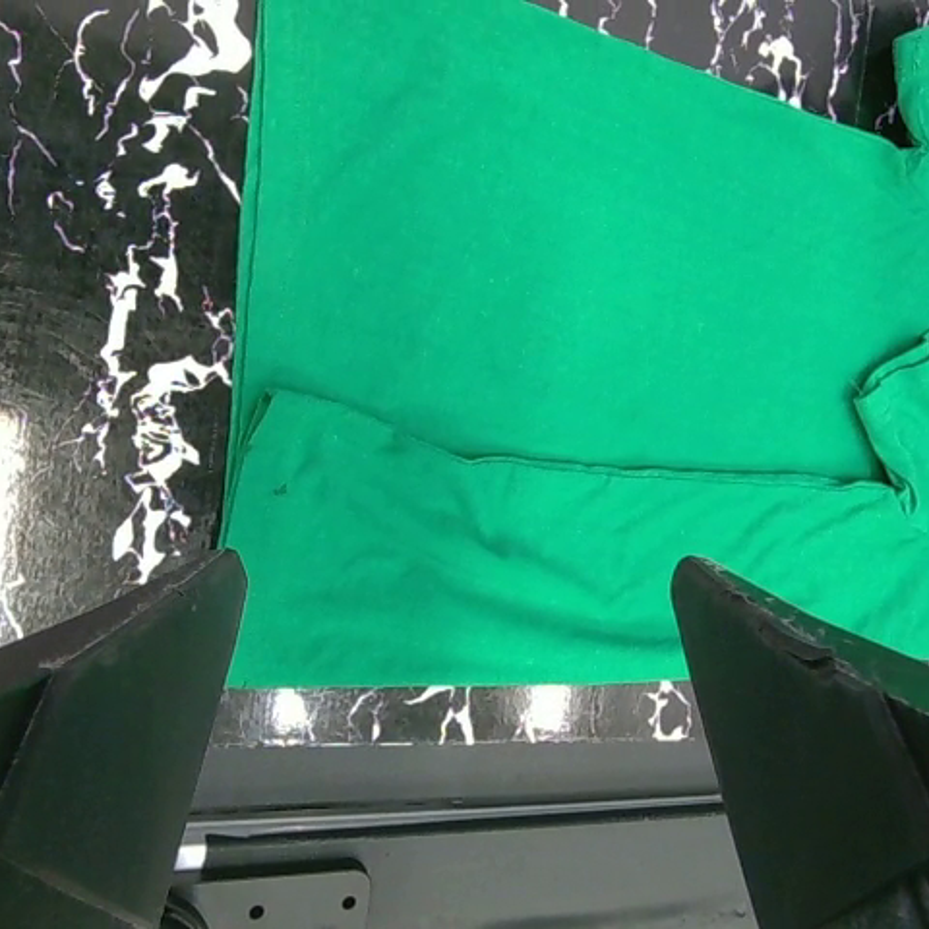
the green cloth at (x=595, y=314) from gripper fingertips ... 25.1 centimetres
